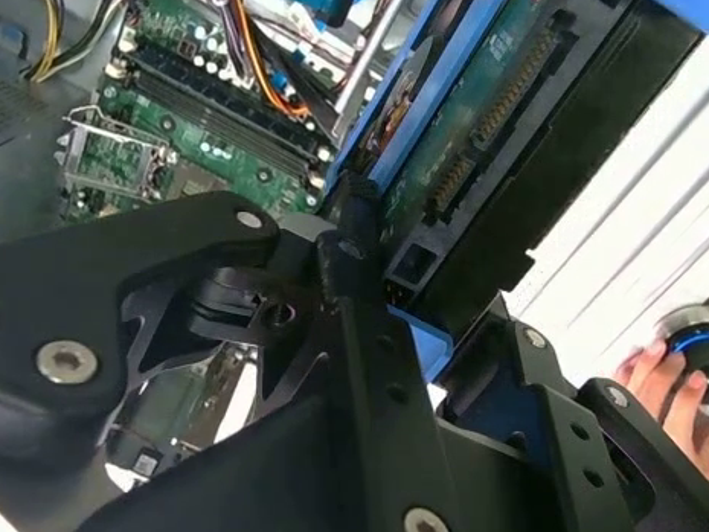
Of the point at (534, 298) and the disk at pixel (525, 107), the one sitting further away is the point at (534, 298).
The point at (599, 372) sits 518 mm from the camera.
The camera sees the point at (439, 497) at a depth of 67 mm.
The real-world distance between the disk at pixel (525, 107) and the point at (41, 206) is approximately 425 mm.
